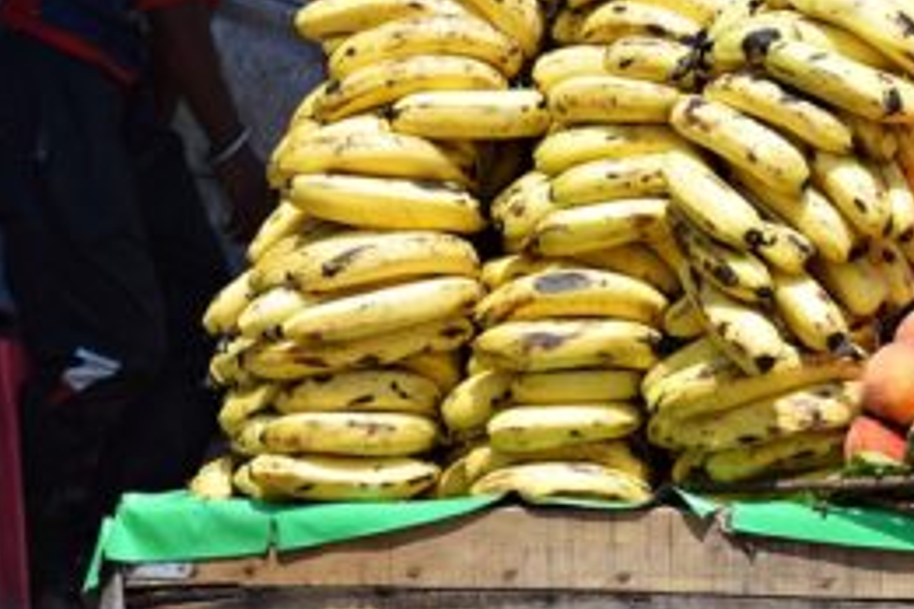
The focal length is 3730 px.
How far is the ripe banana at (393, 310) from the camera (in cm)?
382.4
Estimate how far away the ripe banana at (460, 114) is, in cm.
391.8
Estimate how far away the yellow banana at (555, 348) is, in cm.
380.1
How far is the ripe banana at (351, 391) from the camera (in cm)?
386.5
